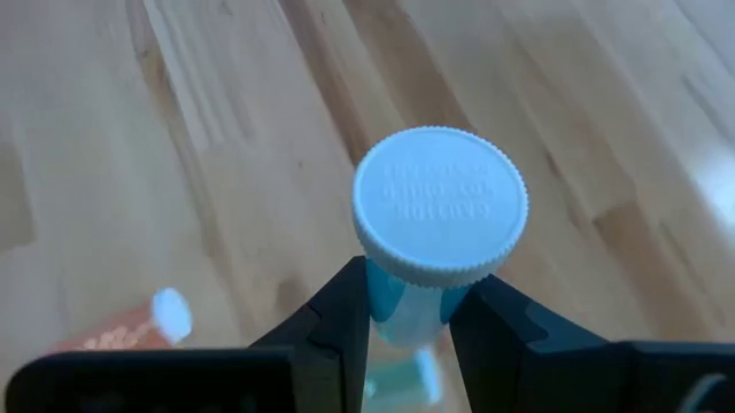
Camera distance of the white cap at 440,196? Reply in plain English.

Roughly 5.4cm from the viewpoint.

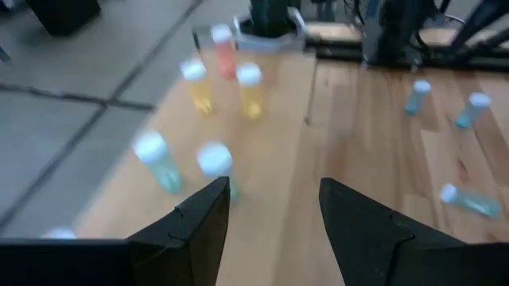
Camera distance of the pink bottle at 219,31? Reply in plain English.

Roughly 34.0cm from the viewpoint.

